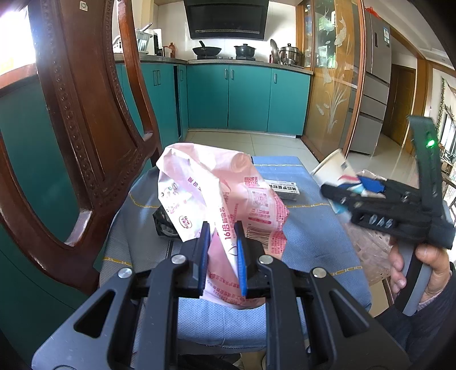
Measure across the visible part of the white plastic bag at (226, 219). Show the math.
Actual span ≈ 8.0 cm
Endpoints: (182, 239), (278, 197)
Span in pixels = √((278 − 182)² + (239 − 197)²) = 105 px
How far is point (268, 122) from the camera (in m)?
1.75
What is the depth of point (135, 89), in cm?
33.7
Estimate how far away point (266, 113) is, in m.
1.70
